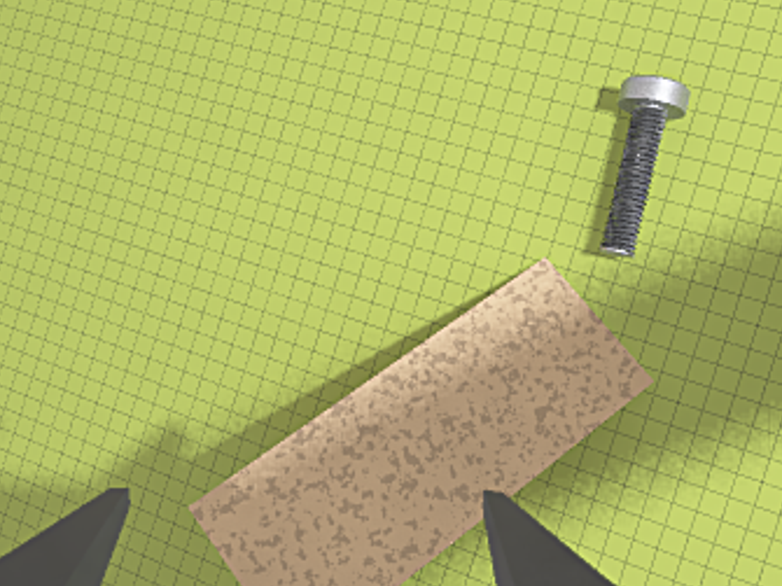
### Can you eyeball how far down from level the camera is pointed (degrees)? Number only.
74

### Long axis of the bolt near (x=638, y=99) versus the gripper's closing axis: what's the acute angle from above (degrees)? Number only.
76

